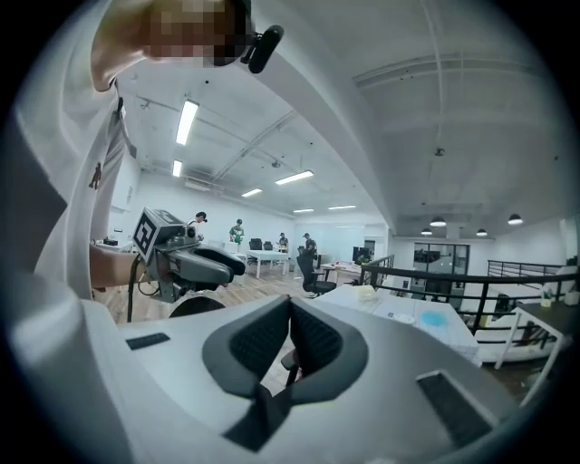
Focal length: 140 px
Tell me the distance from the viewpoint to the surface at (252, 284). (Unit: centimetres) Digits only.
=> 346
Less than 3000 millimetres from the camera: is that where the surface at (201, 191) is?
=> No.
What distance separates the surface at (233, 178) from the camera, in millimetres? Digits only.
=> 5486
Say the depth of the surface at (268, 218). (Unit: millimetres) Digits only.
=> 7319
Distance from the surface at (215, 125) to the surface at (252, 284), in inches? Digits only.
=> 158
